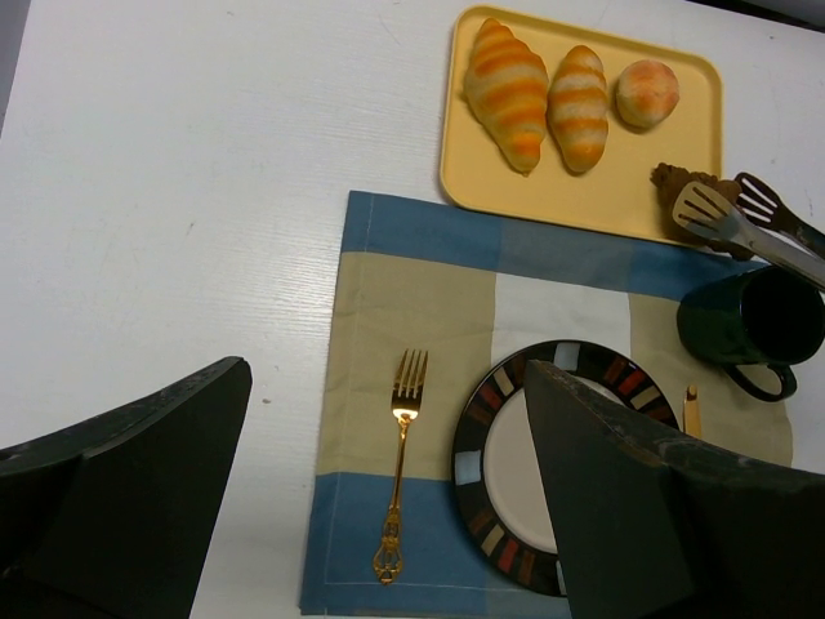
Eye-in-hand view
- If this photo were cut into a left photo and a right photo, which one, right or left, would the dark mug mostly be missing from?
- left
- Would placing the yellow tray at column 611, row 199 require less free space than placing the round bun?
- no
